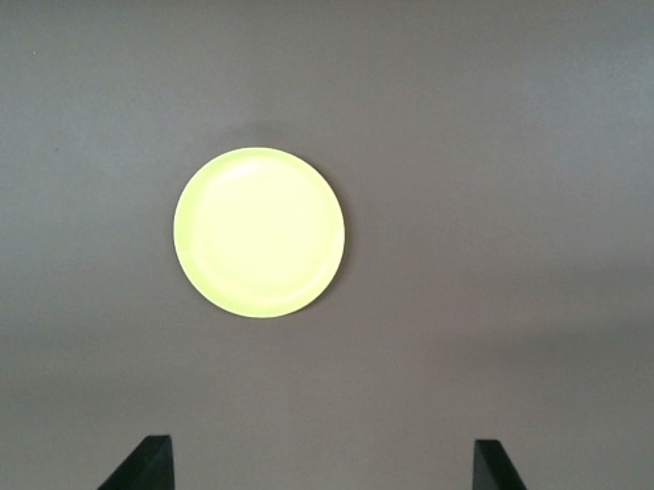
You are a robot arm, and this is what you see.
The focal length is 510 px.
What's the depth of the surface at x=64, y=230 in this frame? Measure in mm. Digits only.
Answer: 594
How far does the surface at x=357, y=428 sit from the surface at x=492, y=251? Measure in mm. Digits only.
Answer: 257
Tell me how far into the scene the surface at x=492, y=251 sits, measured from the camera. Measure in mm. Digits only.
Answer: 560
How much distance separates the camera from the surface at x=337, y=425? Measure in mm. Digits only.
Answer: 591
